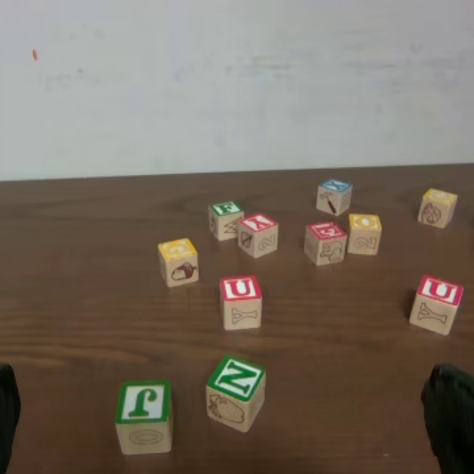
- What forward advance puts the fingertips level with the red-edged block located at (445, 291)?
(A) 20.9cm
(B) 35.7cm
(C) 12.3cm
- A
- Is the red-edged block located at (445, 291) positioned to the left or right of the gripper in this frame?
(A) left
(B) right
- B
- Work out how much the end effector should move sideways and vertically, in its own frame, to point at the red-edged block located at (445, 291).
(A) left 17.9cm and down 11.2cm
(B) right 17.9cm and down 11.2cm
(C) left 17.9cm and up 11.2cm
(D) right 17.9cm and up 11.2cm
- B
